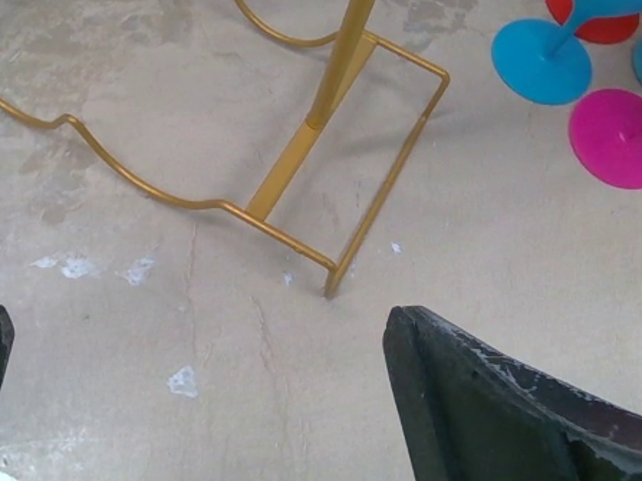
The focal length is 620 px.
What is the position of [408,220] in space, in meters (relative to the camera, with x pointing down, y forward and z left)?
(-0.013, 0.400, -0.054)

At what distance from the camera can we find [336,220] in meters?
0.390

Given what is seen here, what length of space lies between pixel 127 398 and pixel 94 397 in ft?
0.058

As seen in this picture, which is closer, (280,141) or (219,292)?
(219,292)

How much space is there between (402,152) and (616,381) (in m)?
0.186

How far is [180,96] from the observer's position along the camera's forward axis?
1.304ft

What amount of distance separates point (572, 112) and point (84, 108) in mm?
336

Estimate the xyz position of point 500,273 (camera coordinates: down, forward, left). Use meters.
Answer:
(0.020, 0.400, -0.109)

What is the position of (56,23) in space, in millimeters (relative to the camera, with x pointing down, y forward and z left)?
(-149, 398, 181)

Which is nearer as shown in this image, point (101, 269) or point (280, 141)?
point (101, 269)

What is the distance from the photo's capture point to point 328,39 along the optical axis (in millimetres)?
431

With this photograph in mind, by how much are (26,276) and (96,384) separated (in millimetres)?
75

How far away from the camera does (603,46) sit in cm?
48.2

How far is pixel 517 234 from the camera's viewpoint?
412 mm

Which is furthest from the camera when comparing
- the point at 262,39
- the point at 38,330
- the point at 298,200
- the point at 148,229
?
the point at 262,39

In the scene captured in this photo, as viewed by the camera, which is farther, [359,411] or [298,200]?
[298,200]

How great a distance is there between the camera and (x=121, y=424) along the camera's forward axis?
0.323 m

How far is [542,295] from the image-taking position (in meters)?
0.401

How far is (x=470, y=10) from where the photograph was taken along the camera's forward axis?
47.1 cm

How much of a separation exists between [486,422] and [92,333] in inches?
10.96

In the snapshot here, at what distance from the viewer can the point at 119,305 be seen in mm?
344

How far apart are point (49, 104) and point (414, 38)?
0.853 ft

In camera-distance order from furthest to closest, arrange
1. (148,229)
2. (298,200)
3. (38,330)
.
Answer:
(298,200), (148,229), (38,330)
